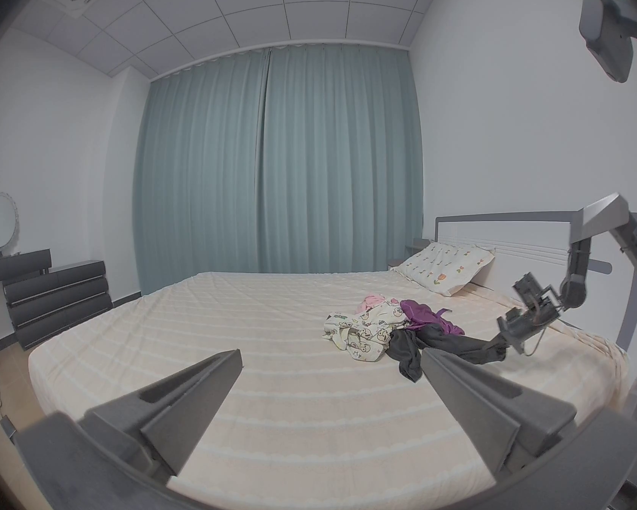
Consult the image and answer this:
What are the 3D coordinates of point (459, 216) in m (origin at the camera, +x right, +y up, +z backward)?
(0.987, 0.272, -1.171)

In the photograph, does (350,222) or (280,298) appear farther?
(350,222)

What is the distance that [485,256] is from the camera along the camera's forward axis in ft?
2.87

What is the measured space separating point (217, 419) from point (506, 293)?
126.0cm

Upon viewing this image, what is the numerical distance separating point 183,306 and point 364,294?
94.0cm

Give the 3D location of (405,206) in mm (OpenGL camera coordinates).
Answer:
(860, 490, -1823)

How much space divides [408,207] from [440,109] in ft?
3.19

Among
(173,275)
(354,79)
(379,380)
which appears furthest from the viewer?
(173,275)

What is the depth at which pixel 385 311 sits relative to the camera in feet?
2.12

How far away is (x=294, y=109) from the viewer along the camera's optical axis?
66.99 inches

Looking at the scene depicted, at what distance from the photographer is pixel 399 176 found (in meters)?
1.77

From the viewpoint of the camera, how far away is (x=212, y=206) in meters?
1.86

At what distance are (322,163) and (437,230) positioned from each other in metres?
1.20

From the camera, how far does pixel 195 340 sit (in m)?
0.58

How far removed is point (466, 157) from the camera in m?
1.07

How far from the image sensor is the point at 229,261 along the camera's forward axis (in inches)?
75.73

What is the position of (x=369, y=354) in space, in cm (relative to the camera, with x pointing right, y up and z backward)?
(13.6, -27.0, -48.9)

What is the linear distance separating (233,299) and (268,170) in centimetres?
131.9

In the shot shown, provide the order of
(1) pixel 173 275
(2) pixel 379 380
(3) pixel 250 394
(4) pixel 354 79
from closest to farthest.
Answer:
(3) pixel 250 394
(2) pixel 379 380
(4) pixel 354 79
(1) pixel 173 275

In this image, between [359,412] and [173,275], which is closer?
[359,412]

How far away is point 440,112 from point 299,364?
2.03m

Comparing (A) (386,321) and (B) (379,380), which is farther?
(A) (386,321)

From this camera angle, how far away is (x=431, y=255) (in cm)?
131.2
